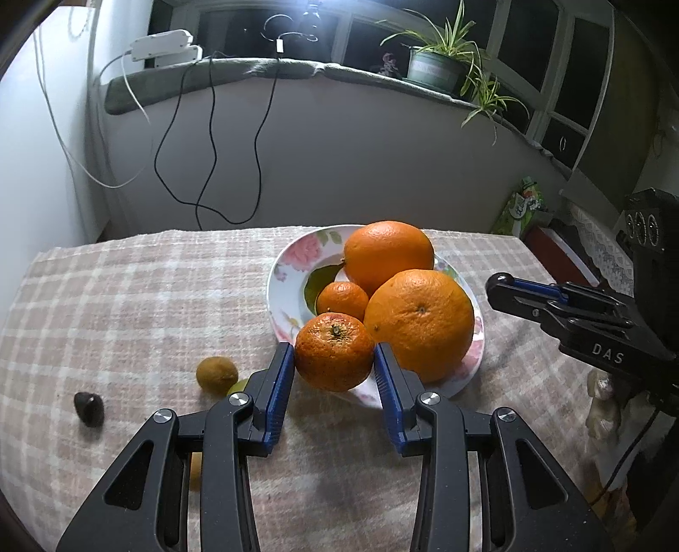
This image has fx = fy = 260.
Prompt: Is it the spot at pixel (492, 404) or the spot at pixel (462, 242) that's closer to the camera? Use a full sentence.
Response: From the camera's viewpoint, the closer of the spot at pixel (492, 404) and the spot at pixel (462, 242) is the spot at pixel (492, 404).

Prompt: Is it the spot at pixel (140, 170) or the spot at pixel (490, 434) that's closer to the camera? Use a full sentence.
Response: From the camera's viewpoint, the closer of the spot at pixel (140, 170) and the spot at pixel (490, 434) is the spot at pixel (490, 434).

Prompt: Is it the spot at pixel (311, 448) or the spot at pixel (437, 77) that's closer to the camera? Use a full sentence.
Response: From the camera's viewpoint, the closer of the spot at pixel (311, 448) and the spot at pixel (437, 77) is the spot at pixel (311, 448).

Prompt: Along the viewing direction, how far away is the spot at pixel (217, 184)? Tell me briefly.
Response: The depth of the spot at pixel (217, 184) is 18.4 inches.

